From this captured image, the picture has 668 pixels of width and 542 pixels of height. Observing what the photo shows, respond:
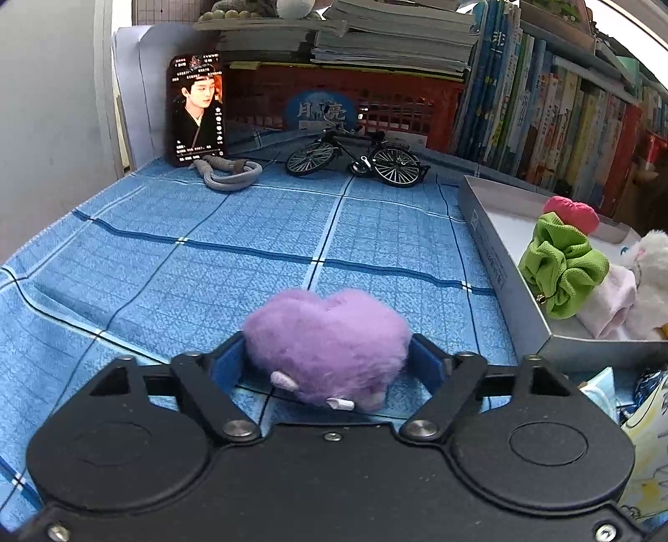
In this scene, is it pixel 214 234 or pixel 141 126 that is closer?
pixel 214 234

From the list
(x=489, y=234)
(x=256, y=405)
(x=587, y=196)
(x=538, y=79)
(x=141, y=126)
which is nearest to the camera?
(x=256, y=405)

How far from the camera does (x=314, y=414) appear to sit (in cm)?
12.8

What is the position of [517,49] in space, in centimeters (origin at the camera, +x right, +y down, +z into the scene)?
(27.4, -31.4, 31.6)

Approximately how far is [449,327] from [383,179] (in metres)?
0.24

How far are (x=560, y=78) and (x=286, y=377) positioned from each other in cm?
56.0

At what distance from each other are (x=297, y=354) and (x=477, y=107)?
0.43m

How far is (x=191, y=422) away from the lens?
5.7 centimetres

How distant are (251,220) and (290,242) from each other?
0.05 meters

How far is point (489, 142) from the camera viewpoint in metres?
0.41

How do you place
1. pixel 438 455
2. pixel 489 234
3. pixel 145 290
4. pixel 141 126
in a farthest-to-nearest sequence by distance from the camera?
pixel 141 126, pixel 489 234, pixel 145 290, pixel 438 455

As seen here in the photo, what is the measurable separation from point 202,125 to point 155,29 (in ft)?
0.53

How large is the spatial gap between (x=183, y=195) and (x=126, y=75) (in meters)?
0.19

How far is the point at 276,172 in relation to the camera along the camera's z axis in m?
0.36

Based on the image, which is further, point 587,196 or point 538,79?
point 587,196

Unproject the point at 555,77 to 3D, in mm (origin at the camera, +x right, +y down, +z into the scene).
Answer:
(356, -296, 333)

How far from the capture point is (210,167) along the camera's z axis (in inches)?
13.21

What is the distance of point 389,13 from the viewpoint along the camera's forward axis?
0.30 metres

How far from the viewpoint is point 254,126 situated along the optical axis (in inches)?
16.80

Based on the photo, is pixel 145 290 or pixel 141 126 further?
pixel 141 126

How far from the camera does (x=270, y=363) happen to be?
0.413 feet

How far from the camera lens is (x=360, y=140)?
399 millimetres

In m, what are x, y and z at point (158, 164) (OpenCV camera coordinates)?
(-0.227, -0.129, 0.349)
